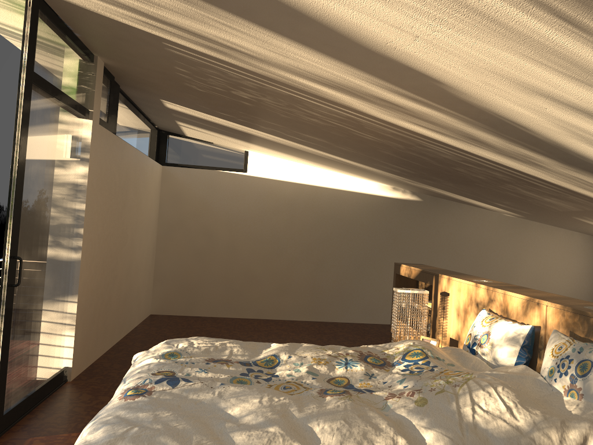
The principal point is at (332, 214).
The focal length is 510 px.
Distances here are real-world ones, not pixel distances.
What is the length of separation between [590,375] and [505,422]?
422 mm

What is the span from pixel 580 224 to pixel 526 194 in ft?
5.82

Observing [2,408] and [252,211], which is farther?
[252,211]

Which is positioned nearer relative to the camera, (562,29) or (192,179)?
(562,29)

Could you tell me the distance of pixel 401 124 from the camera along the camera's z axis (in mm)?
3909

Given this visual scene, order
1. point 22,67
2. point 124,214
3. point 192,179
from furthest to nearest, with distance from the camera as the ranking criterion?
point 192,179 > point 124,214 > point 22,67

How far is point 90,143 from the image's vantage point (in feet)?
12.8

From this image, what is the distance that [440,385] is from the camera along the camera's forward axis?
2043 millimetres

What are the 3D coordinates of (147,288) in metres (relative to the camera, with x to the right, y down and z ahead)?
(-2.33, 0.92, 6.44)

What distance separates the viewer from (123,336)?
5.38 meters

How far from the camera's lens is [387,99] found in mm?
3371

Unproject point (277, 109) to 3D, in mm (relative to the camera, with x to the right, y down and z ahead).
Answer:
(-467, -890, 4338)

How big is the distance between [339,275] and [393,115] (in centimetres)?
380

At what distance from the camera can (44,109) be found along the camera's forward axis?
3.11 metres

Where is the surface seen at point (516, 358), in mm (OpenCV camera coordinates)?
(949, 738, 2634)

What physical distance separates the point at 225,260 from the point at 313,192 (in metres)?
1.52

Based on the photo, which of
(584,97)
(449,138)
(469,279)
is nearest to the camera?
(584,97)

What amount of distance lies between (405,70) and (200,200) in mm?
4681

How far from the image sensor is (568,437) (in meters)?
1.68

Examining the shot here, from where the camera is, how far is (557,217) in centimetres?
675

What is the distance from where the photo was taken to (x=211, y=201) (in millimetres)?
6929

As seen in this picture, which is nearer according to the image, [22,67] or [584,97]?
[584,97]

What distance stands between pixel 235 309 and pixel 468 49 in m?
5.38
